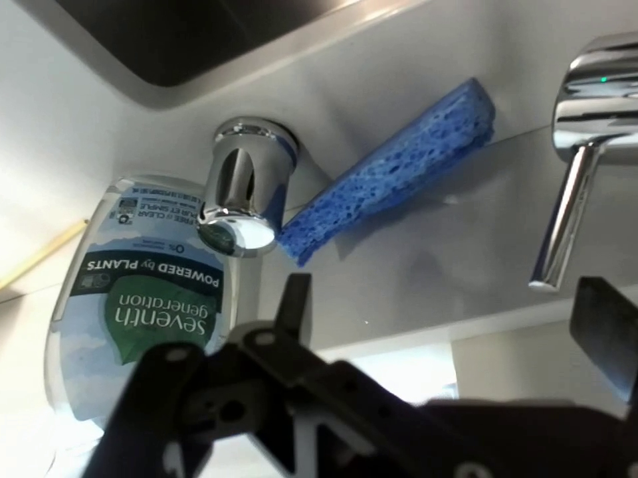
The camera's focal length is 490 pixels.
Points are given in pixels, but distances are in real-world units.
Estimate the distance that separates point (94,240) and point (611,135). approximately 247 mm
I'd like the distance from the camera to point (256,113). approximately 254 mm
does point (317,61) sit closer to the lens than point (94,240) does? yes
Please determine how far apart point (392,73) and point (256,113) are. approximately 72 mm
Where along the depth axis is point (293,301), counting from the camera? approximately 136 mm
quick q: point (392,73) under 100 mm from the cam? no
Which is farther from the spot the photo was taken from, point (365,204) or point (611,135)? point (365,204)
